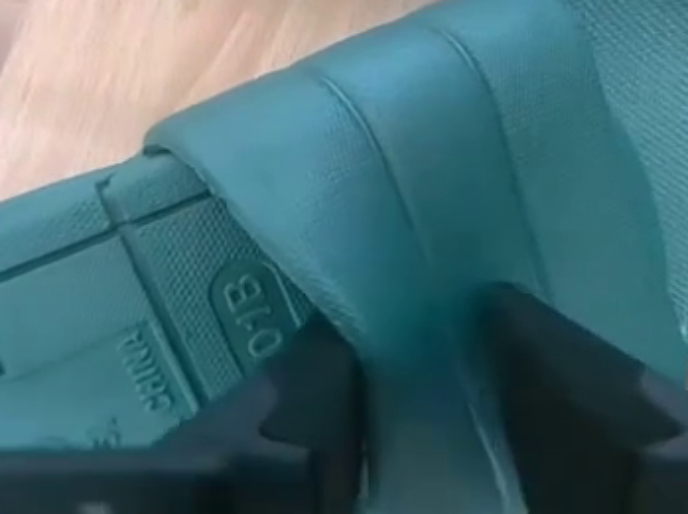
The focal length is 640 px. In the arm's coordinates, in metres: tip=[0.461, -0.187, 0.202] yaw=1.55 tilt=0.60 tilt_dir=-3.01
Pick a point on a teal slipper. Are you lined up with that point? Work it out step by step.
Teal slipper: at (442, 207)
Going straight down, the gripper lands at: (445, 314)
Error right in the image ~ 0.000 m
Error up in the image ~ 0.014 m
Image right, in the arm's axes = (cos(yaw), sin(yaw)) = (cos(1.55), sin(1.55)) = (0.021, 1.000)
Image up, in the arm's axes = (-sin(yaw), cos(yaw)) = (-1.000, 0.021)
Move = error right * image right + error up * image up = 0.000 * (0.021, 1.000) + 0.014 * (-1.000, 0.021) = (-0.014, 0.000) m
Target = tip + move = (0.461, -0.187) + (-0.014, 0.000) = (0.447, -0.187) m
Length of the move = sqrt((-0.014)**2 + 0.000**2) = 0.014 m
Lined up (within 0.02 m)? 0.014 < 0.02, so yes
